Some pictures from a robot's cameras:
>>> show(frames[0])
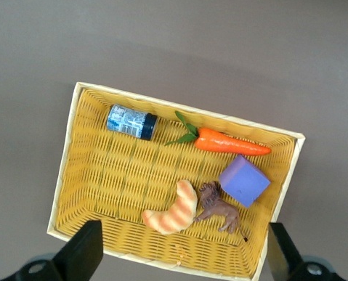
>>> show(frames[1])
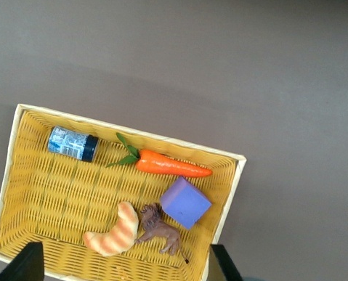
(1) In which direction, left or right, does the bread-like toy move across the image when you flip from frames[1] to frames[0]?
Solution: right
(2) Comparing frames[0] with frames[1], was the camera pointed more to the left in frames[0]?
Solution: yes
